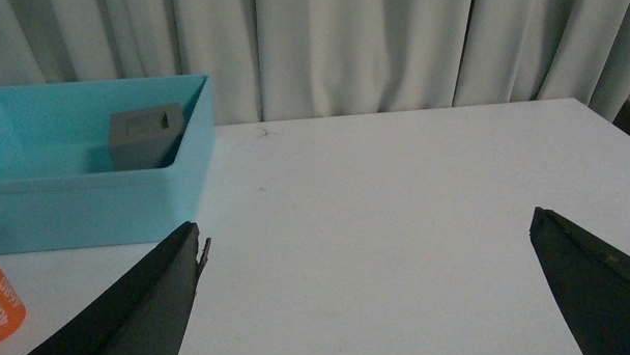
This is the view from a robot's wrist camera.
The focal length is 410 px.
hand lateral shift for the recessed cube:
21 centimeters to the left
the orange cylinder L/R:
left
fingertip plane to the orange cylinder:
16 centimeters
